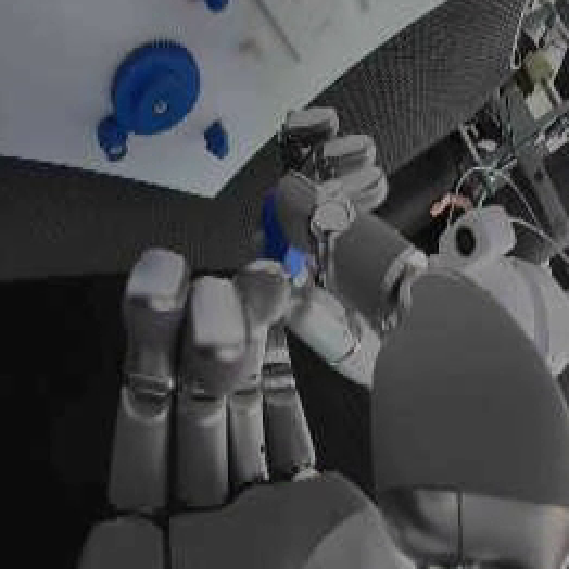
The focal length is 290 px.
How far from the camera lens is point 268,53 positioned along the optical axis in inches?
7.99

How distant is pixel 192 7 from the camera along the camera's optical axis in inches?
5.66

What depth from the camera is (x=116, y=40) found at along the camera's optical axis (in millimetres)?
135

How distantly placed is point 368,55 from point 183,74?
0.185m

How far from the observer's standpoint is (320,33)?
7.93 inches

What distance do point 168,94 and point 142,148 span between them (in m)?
0.069

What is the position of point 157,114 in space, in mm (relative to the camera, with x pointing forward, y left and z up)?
(175, 85, 91)

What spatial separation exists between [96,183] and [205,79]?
11.6cm

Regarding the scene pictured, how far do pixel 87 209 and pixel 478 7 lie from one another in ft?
1.432

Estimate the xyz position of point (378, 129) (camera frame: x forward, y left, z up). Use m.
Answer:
(0.405, -0.138, 0.189)

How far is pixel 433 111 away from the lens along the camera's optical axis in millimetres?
425

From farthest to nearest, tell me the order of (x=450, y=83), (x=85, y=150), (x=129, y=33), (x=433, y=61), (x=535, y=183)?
(x=535, y=183) > (x=450, y=83) > (x=433, y=61) > (x=85, y=150) > (x=129, y=33)

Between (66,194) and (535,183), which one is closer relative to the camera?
(66,194)

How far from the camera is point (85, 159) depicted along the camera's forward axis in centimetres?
19.1

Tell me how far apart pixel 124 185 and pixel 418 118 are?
432 mm

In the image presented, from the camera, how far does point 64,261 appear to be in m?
0.271

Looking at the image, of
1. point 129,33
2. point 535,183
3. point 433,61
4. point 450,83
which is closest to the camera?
point 129,33

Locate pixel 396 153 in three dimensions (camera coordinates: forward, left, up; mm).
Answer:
(519, -211, 206)

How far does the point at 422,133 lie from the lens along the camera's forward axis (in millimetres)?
489

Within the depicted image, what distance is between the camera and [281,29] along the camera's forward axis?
0.182 meters

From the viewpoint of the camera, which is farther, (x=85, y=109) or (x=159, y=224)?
(x=159, y=224)

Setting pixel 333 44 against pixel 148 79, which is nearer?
pixel 148 79

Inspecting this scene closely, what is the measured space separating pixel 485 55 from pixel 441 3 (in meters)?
0.182
